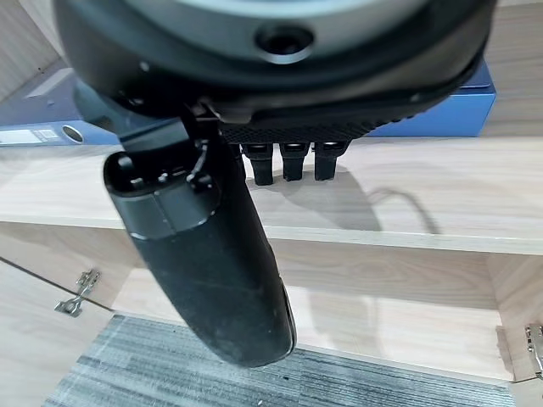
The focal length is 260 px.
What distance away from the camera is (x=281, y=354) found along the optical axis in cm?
9.4

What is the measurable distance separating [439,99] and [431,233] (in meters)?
0.11

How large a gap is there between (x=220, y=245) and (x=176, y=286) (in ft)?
0.06

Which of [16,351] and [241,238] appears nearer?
[241,238]

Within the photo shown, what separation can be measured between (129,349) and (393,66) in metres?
0.78

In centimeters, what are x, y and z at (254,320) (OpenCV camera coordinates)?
(-0.5, 3.3, 7.9)

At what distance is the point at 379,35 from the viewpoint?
0.04m

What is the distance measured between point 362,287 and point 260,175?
0.40m

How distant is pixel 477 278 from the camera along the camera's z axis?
438 mm

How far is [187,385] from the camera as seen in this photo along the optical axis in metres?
0.56

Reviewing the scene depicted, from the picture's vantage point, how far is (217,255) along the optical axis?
0.07 metres

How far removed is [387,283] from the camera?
0.48 m

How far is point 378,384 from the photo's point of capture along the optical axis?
0.47 metres

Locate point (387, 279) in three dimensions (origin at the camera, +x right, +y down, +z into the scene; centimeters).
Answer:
(22.0, 12.7, 48.4)

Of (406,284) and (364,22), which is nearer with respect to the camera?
(364,22)

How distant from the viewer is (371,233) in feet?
0.49

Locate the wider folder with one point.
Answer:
[445,125]

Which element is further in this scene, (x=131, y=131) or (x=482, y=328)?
(x=482, y=328)
